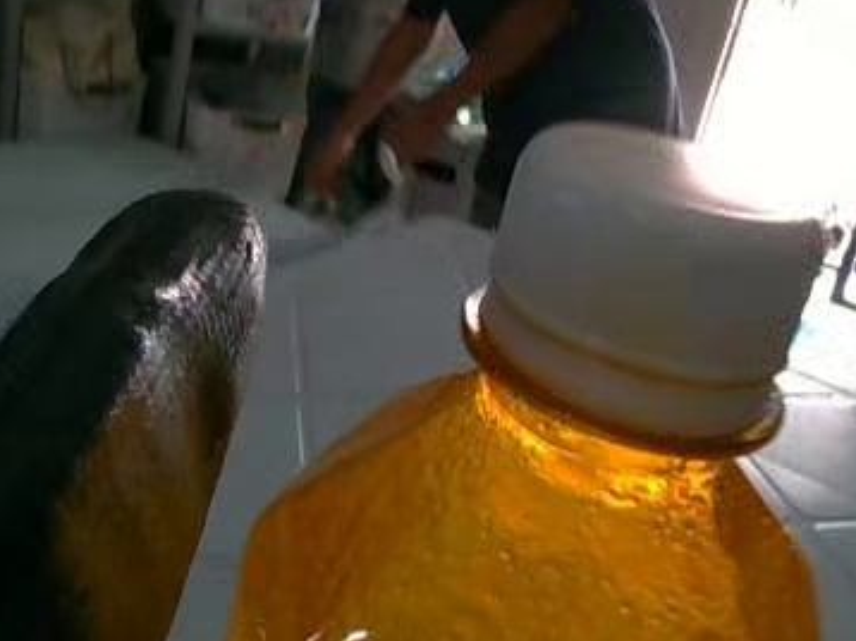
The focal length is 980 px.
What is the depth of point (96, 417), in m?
0.064
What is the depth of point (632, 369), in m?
0.073
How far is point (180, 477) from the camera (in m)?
0.076
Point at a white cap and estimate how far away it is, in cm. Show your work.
Pixel: (651, 276)
Edge pixels: (497, 228), (793, 337)
Apparent size = sqrt((793 - 497)^2 + (337 - 228)^2) = 315 px
Real size ≈ 2.5 cm
Distance = focal length * real size / apparent size = 980 * 2.5 / 315 = 7.8 cm
